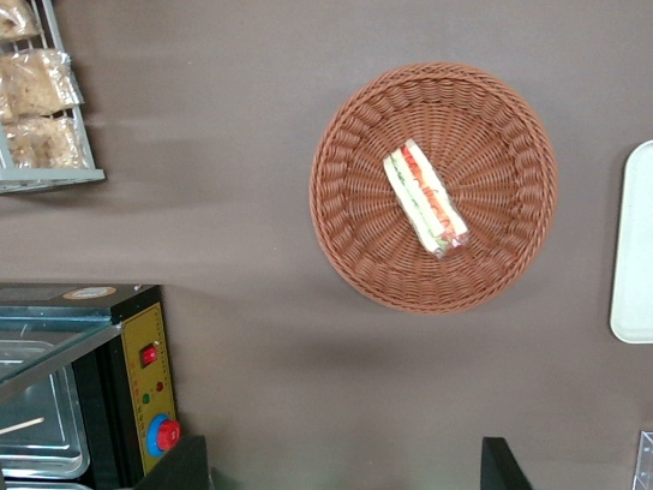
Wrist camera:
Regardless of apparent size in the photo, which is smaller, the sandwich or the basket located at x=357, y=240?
the sandwich
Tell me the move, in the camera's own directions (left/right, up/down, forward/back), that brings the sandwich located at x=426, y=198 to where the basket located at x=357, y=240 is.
83 mm to the left, then 36 mm down, then 95 mm forward
